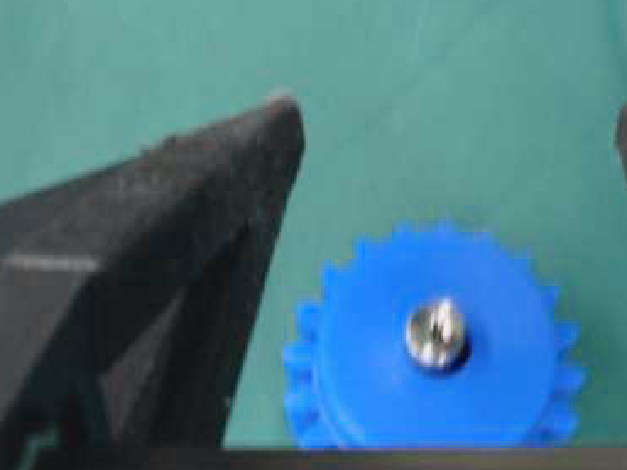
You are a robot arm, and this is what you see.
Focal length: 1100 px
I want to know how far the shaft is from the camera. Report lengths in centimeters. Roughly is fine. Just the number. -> 22
